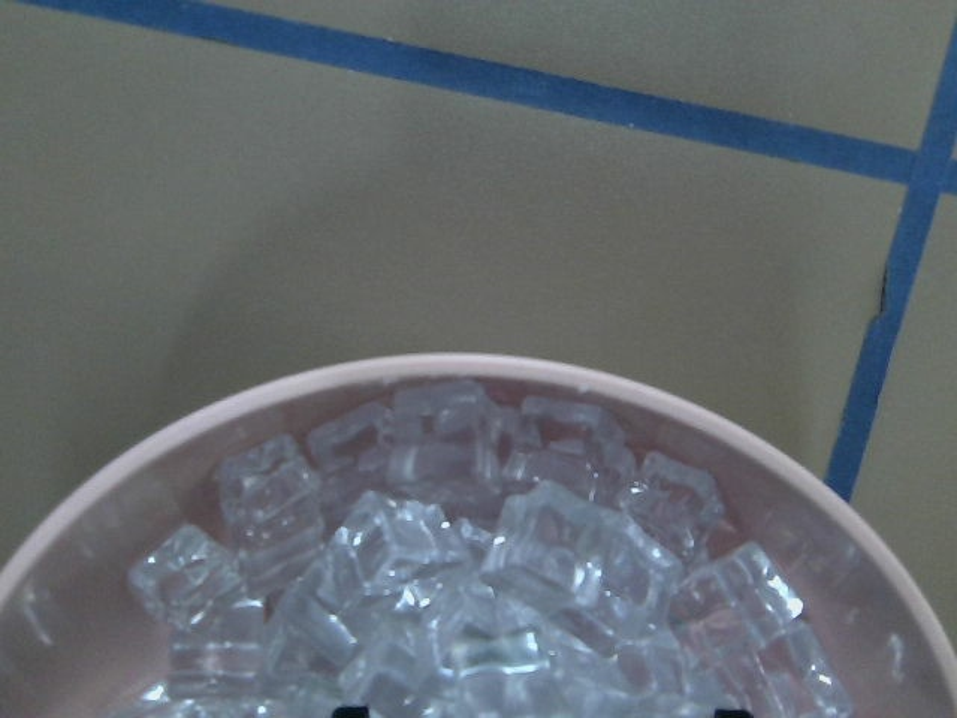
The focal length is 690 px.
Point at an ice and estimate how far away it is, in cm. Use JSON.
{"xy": [271, 504], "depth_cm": 16.9}
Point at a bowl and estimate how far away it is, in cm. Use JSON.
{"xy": [81, 649], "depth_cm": 15.6}
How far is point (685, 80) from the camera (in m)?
0.200
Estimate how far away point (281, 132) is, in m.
0.202
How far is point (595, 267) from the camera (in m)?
0.208
